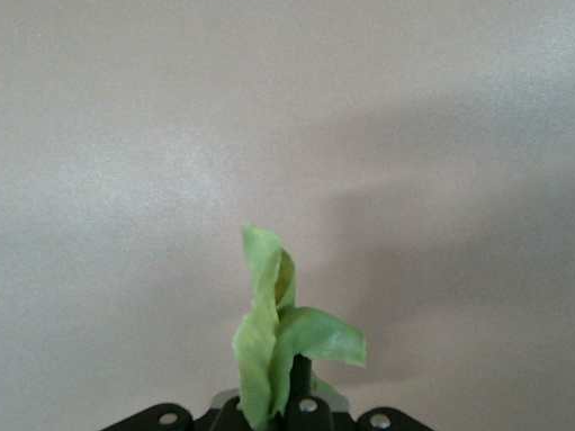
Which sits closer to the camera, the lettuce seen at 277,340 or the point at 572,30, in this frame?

The lettuce seen at 277,340

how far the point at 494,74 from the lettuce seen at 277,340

About 18.2 cm

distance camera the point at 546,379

About 24.1 cm

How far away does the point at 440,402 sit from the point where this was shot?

About 24.7 cm

